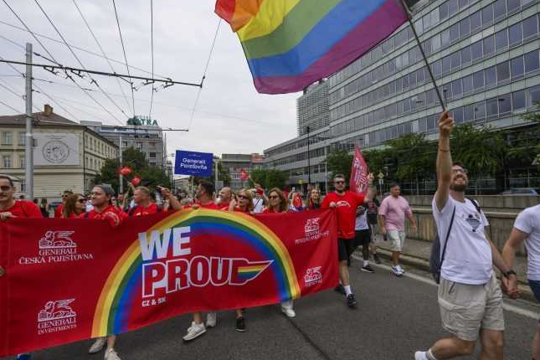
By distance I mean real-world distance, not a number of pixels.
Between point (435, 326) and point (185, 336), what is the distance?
10.1 feet

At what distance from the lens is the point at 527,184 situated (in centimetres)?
2868

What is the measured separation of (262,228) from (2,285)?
2883 millimetres

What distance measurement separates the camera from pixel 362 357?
10.6 ft

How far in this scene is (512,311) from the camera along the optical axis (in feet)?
14.2

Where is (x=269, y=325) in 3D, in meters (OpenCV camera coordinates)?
(0.00, 1.92, 4.22)

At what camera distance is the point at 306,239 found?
4.97 meters

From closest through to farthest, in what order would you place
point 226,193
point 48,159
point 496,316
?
point 496,316 < point 226,193 < point 48,159

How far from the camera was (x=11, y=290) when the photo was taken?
319 centimetres

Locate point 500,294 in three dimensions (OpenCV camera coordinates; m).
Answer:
(1.83, 0.91, 2.48)

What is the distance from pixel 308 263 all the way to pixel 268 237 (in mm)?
818

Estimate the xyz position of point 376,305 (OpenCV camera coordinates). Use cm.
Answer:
(162, 190, 480)

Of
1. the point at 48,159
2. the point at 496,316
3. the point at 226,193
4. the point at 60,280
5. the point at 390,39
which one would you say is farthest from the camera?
the point at 390,39

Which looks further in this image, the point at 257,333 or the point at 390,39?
the point at 390,39

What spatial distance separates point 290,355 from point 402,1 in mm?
3593

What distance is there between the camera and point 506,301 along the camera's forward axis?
15.3 ft

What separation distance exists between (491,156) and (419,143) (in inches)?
319

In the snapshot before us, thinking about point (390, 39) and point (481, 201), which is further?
point (390, 39)

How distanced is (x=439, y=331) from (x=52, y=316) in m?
4.31

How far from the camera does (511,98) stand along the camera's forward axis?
31.2m

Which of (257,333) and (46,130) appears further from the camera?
(46,130)

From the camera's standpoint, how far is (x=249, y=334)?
3970 millimetres

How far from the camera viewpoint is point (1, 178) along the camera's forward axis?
3.37 meters
